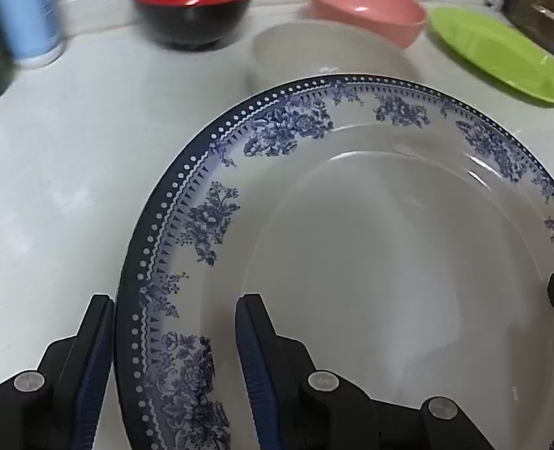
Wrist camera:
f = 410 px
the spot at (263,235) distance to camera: 13.6 centimetres
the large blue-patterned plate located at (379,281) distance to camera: 14.0 centimetres
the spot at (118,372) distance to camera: 9.7 centimetres
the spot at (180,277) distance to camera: 11.6 centimetres
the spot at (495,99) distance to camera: 36.2 centimetres
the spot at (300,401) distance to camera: 7.9 centimetres
